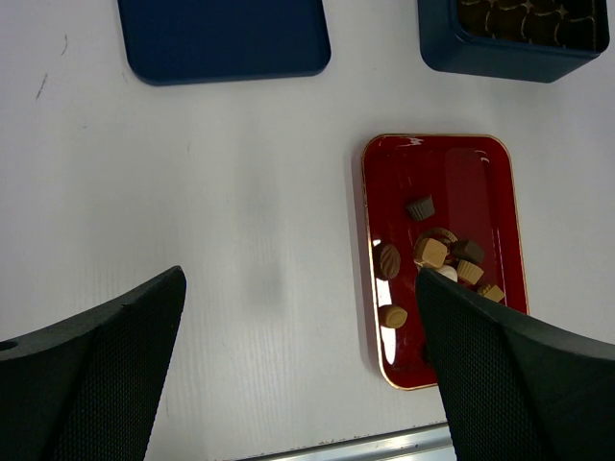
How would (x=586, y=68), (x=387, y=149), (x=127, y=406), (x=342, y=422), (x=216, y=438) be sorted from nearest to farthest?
(x=127, y=406), (x=216, y=438), (x=342, y=422), (x=387, y=149), (x=586, y=68)

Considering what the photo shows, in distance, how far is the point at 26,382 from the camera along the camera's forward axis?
64 millimetres

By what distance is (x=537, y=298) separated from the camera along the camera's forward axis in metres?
0.41

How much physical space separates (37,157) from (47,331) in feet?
0.93

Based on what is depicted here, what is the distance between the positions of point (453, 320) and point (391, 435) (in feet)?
0.96

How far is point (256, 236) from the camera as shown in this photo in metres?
0.34

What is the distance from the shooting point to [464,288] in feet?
0.39

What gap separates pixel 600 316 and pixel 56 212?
22.02 inches

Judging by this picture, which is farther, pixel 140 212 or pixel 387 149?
pixel 387 149

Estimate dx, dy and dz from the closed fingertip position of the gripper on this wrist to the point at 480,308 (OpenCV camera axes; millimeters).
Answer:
(50, 2, -49)

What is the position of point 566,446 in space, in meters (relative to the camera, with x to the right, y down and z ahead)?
(0.048, 0.039, 0.069)

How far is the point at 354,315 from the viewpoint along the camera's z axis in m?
0.35

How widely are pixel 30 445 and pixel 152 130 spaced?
0.30m

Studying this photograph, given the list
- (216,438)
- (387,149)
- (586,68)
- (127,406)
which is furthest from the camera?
(586,68)

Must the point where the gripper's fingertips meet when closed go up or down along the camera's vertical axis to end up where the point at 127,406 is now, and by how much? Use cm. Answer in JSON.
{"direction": "down", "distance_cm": 2.9}

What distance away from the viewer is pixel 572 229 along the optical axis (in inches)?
16.69

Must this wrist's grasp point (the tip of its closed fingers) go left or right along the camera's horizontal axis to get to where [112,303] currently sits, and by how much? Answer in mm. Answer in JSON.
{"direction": "left", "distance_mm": 52}

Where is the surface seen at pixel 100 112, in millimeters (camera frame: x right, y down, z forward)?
(-178, -102, 319)

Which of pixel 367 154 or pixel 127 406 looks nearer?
pixel 127 406

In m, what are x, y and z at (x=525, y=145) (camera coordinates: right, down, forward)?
(0.243, -0.098, 0.419)

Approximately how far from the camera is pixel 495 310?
9.9 cm

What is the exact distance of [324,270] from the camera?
0.35 meters

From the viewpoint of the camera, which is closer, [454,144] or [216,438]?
[216,438]

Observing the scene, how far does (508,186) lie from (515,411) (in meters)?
0.36

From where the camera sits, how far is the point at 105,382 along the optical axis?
0.294ft

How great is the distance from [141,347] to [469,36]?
1.236ft

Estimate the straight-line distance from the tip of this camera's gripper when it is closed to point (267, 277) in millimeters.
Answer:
195
